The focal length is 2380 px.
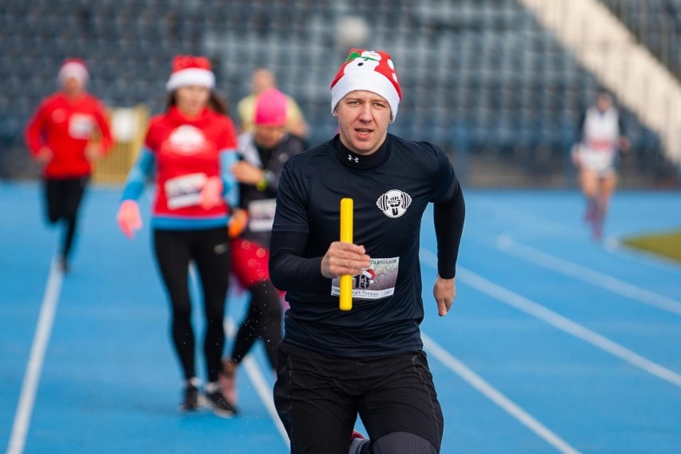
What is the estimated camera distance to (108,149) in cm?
2822

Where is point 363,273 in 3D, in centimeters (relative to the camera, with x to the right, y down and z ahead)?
(8, 16, 805)

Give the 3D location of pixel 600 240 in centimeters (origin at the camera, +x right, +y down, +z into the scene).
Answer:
(392, 21, 3581)

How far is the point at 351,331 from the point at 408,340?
12.2 inches

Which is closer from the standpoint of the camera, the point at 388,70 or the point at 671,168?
the point at 388,70

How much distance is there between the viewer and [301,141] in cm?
1496

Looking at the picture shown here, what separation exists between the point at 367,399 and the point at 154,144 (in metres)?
6.53

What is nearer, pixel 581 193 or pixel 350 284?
pixel 350 284

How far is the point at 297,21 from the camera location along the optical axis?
58000mm

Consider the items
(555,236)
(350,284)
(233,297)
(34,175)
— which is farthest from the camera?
(34,175)

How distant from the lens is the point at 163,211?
14.2 metres

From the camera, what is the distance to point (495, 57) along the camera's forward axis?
5872cm

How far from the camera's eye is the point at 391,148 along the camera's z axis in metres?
8.26

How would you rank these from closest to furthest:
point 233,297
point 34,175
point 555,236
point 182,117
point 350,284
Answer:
point 350,284, point 182,117, point 233,297, point 555,236, point 34,175

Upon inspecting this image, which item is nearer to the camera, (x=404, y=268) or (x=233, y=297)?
(x=404, y=268)

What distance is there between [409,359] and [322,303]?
0.38 meters

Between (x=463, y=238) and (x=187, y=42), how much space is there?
856 inches

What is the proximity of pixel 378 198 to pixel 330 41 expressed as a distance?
4987cm

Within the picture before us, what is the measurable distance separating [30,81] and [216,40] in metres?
4.71

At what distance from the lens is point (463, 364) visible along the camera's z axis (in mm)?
17918

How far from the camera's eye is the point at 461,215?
881cm

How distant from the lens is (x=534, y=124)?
56.5m

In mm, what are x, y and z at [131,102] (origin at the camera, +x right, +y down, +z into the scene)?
(-4774, -2839, 54261)
